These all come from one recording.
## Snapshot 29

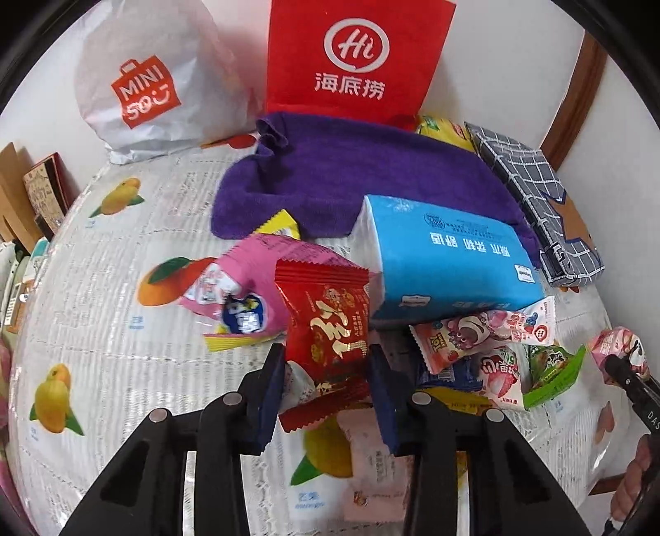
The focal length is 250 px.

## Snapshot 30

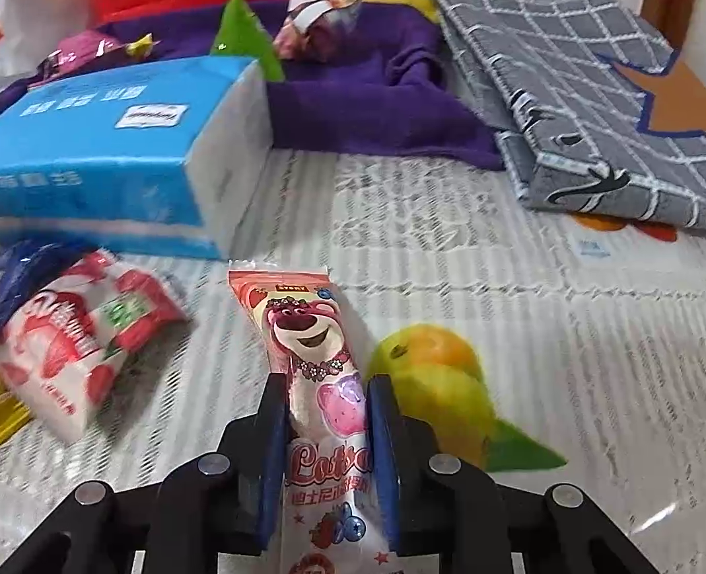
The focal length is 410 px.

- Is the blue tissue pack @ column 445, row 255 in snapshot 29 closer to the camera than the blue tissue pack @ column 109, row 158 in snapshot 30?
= no
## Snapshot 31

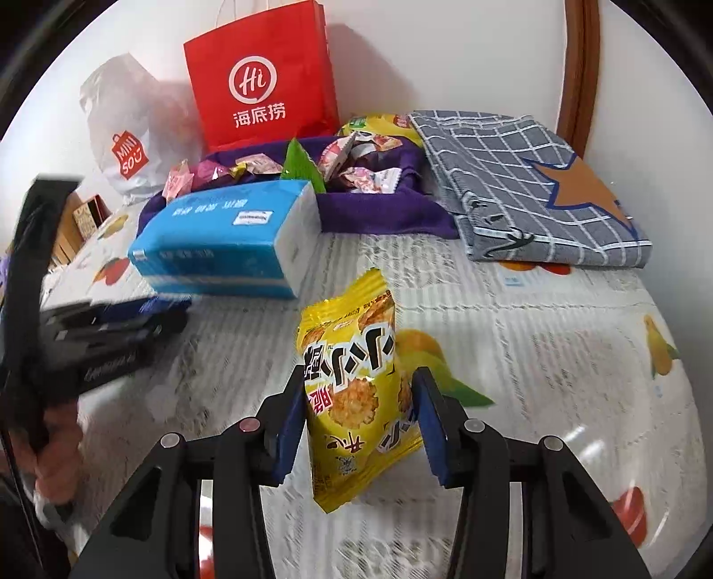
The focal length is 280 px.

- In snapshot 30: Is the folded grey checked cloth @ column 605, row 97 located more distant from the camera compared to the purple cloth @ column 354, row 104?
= yes
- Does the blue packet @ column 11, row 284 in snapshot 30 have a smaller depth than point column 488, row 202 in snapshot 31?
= yes
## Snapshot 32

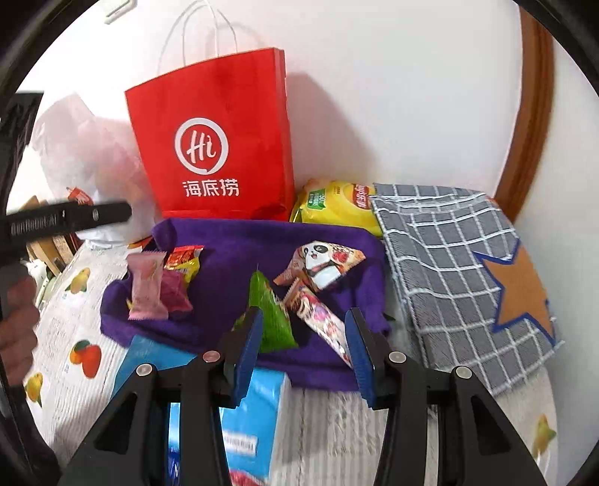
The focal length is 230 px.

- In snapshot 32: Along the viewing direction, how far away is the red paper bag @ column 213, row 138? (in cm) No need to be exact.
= 25
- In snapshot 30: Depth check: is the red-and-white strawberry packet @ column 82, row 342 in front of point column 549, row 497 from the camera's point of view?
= no
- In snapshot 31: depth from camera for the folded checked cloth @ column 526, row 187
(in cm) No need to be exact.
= 26
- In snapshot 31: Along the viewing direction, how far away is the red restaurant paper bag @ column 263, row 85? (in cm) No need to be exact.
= 29
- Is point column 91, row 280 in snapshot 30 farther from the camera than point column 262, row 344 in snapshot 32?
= no
